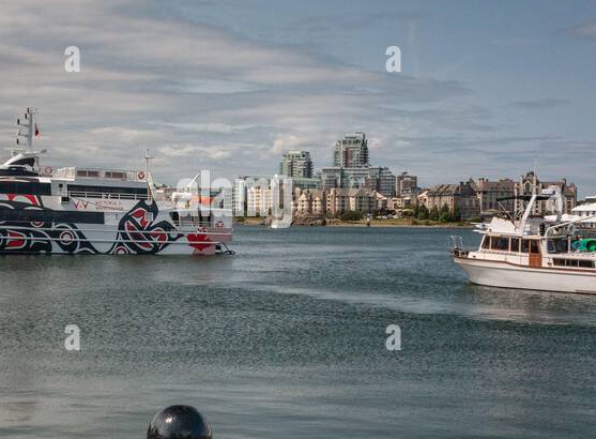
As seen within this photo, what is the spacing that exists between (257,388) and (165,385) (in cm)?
203

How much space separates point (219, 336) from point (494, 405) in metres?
12.2

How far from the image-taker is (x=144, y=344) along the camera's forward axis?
26394 mm

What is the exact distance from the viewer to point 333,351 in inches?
1029

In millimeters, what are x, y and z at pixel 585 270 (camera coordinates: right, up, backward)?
(15098, -2730, -47575)

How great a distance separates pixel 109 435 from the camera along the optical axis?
14.2m

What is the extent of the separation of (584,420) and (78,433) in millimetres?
9948

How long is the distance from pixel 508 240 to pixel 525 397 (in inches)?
1261

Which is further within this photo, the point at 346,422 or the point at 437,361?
the point at 437,361

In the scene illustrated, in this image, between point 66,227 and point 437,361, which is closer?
point 437,361

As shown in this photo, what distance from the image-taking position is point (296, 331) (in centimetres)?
3123

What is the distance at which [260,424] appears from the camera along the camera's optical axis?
15430 mm

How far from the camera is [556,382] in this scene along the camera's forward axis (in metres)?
22.5

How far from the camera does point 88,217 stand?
76.1 m

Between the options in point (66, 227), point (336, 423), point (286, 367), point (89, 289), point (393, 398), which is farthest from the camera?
point (66, 227)

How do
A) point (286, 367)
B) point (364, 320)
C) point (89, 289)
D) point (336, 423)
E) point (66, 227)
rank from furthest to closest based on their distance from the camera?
point (66, 227)
point (89, 289)
point (364, 320)
point (286, 367)
point (336, 423)

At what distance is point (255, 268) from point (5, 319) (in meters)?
40.7

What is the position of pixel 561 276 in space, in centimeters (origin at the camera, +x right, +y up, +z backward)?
(1402, -311, -4820)

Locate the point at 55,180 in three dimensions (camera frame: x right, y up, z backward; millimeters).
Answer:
(-21459, 3419, -76359)

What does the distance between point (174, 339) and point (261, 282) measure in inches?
1151

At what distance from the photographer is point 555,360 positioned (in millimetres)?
26705

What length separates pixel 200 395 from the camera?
18.1 metres

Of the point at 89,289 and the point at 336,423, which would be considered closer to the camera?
the point at 336,423
